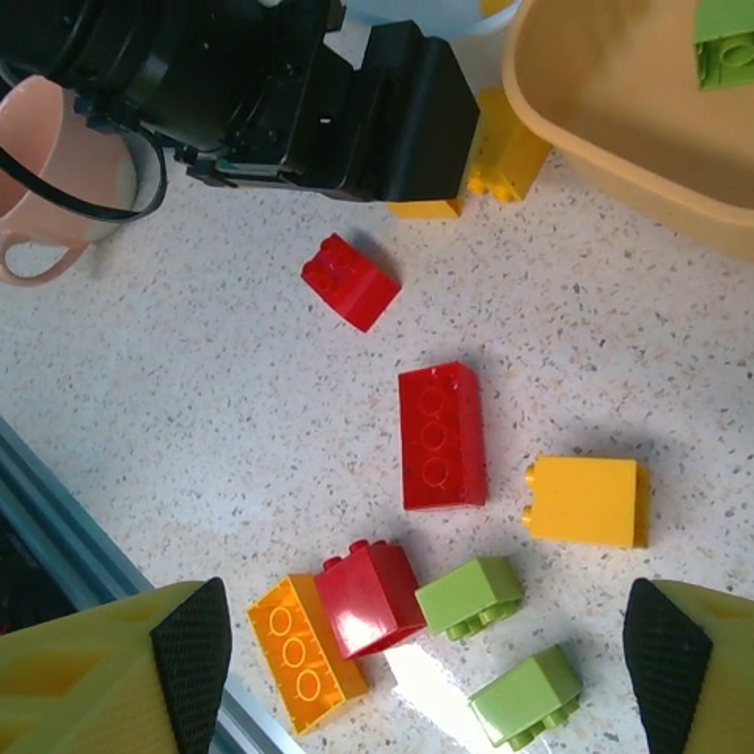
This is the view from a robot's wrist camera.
Closer to the TCP: the small red lego at [368, 588] or the yellow brick at [591, 501]? The yellow brick.
